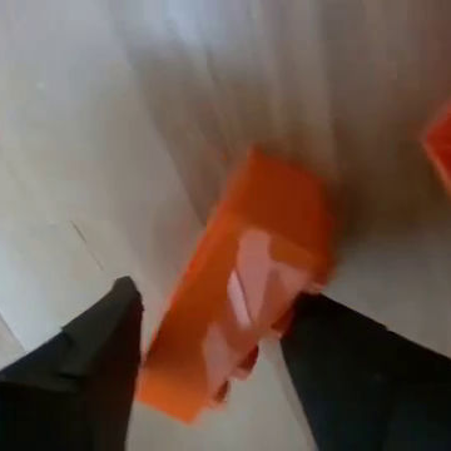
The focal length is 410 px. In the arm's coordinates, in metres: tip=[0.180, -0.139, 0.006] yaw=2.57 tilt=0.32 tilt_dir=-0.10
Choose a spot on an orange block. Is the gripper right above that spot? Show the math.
Orange block: pixel (243, 282)
Spot straight below the gripper: (208, 299)
Offset right in the image ~ 0.011 m
Offset up in the image ~ 0.023 m
Image right, in the arm's axes = (cos(yaw), sin(yaw)) = (cos(2.57), sin(2.57)) = (-0.841, 0.541)
Image up, in the arm's axes = (-sin(yaw), cos(yaw)) = (-0.541, -0.841)
Move = offset right * image right + offset up * image up = 0.011 * (-0.841, 0.541) + 0.023 * (-0.541, -0.841) = (-0.022, -0.013) m
Goal = tip + move = (0.180, -0.139) + (-0.022, -0.013) = (0.158, -0.152) m
Length of the move = sqrt((-0.022)**2 + (-0.013)**2) = 0.026 m
Lined up (within 0.02 m)? 0.026 >= 0.02, so no
